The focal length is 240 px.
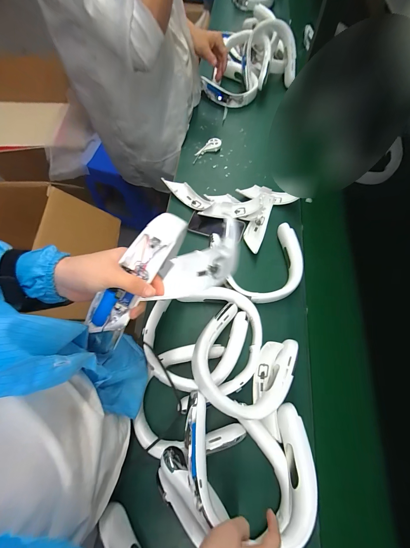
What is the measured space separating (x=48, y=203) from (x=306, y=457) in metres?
0.810

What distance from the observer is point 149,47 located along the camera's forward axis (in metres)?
0.500

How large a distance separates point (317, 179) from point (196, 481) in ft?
2.363

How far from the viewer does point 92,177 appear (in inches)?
48.71

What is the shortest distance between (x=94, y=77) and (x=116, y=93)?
2.40 inches

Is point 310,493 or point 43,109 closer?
point 310,493

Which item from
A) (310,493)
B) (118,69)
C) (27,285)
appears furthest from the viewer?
(118,69)

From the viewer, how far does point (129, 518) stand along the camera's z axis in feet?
1.395

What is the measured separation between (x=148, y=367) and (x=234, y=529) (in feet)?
0.883

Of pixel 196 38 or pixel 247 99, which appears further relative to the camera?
pixel 247 99

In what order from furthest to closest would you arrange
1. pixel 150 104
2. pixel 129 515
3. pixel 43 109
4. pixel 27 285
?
pixel 43 109, pixel 150 104, pixel 129 515, pixel 27 285

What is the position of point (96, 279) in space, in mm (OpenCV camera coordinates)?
(-121, 6, 269)

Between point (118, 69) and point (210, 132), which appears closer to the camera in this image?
point (118, 69)

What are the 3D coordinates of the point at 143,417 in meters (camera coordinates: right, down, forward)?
(-0.122, 0.283, 0.474)

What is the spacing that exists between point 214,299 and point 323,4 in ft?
2.689

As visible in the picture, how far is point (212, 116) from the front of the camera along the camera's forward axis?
2.829 ft

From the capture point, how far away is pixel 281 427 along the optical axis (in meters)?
0.442

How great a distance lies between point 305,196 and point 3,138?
1.580m

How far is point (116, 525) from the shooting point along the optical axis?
1.329 ft

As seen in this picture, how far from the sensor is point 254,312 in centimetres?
54.5

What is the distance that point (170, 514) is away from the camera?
16.97 inches

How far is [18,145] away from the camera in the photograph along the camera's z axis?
1302 mm

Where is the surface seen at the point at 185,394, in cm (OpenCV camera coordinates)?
(-3.9, 23.7, 47.4)
